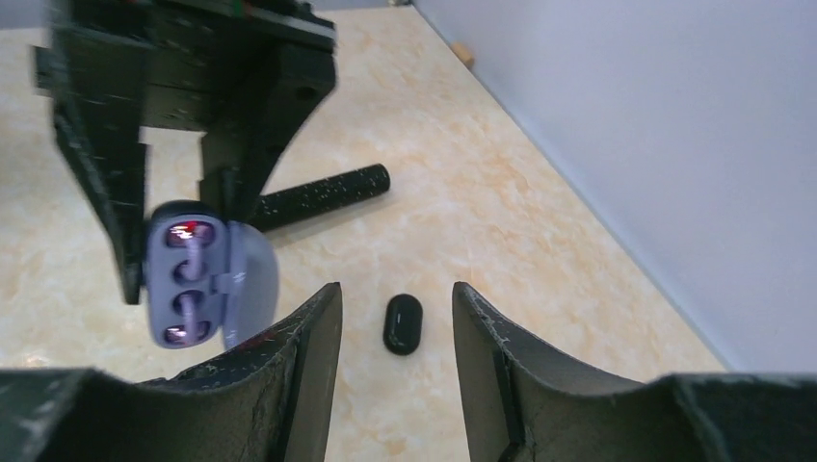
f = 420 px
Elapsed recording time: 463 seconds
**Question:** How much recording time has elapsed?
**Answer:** The elapsed recording time is 463 seconds.

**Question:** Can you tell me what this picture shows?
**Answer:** A robot's dark gripper fingers point toward a small black rounded object on a beige mottled surface, with another black gripper-like device, a grey part and a black cylinder at the left.

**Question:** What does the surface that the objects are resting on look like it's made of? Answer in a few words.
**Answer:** Beige stone or marble-look material

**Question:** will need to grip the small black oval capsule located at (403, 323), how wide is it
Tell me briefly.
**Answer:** The width across the small black oval capsule located at (403, 323) works out to 38 mm.

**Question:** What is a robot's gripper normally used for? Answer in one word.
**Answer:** Grasping

